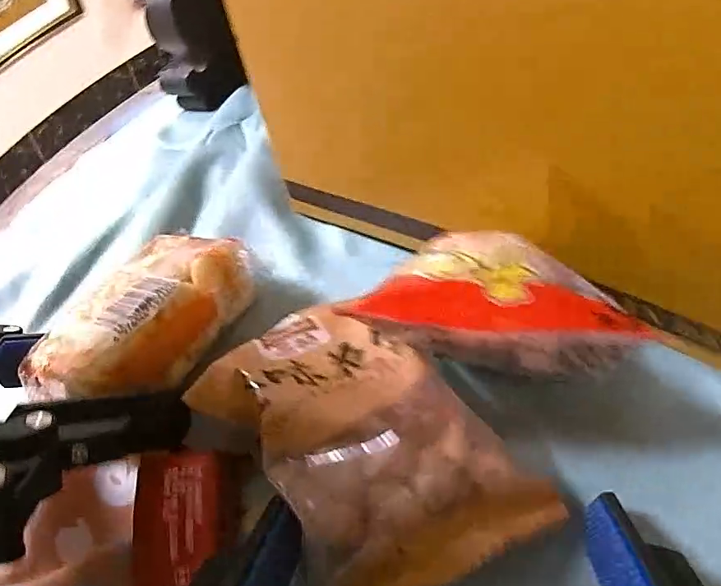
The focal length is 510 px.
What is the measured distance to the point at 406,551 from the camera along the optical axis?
0.094 metres

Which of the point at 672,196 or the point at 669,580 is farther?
the point at 672,196

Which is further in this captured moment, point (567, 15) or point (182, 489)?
point (182, 489)

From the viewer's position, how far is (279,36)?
0.143m

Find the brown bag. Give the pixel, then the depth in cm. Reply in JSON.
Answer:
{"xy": [387, 445], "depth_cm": 10.6}

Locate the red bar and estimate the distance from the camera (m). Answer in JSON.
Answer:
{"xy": [182, 502], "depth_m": 0.117}

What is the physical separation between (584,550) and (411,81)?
12.7 centimetres

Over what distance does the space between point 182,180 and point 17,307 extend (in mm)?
113

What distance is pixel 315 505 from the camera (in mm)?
100

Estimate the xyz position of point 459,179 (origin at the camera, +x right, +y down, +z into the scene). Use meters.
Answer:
(0.027, -0.033, 0.139)

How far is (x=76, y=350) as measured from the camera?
0.424 feet

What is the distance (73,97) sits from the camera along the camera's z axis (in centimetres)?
263.2

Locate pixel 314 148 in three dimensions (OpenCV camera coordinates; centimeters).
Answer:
(-1.7, -5.1, 17.3)

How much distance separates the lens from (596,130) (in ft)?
0.328

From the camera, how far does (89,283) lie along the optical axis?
0.226 meters

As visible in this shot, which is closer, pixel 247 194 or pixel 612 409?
pixel 612 409

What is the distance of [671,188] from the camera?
9.6 cm

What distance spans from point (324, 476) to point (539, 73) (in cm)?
10.0

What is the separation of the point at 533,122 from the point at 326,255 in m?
0.104
